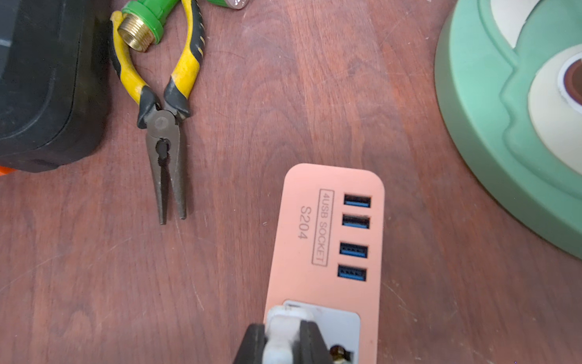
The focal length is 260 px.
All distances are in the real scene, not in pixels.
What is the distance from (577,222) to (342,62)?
155 millimetres

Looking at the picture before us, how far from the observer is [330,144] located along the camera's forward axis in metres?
0.18

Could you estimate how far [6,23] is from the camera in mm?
133

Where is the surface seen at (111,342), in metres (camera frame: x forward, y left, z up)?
(0.148, 0.104, -0.087)

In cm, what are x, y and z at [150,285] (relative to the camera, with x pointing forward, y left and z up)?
(15.7, 8.6, -5.8)

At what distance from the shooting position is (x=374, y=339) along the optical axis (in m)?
0.10

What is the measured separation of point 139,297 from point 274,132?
128 mm

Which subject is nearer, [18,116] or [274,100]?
[18,116]

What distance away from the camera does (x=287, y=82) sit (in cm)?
19.4

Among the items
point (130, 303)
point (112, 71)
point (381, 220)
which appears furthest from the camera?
point (112, 71)

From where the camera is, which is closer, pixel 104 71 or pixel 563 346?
pixel 563 346

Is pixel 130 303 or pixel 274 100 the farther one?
pixel 274 100

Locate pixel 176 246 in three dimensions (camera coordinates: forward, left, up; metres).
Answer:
(0.163, 0.072, -0.038)

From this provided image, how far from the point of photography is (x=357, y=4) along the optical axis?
211 millimetres

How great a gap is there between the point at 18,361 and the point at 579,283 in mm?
315

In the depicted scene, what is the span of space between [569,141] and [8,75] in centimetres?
27.8

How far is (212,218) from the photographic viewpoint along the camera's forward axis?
0.548ft

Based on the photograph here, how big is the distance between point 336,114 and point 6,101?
179 mm

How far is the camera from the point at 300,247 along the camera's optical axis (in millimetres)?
113

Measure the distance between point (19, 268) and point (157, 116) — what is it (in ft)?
0.42

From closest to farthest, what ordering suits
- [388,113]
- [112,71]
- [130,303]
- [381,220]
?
1. [381,220]
2. [130,303]
3. [388,113]
4. [112,71]

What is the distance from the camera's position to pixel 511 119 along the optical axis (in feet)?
0.47

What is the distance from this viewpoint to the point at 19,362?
148mm
